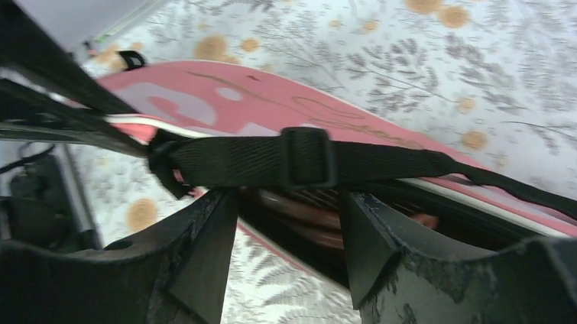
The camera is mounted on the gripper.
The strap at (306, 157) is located four centimetres from the end effector's fingertips.
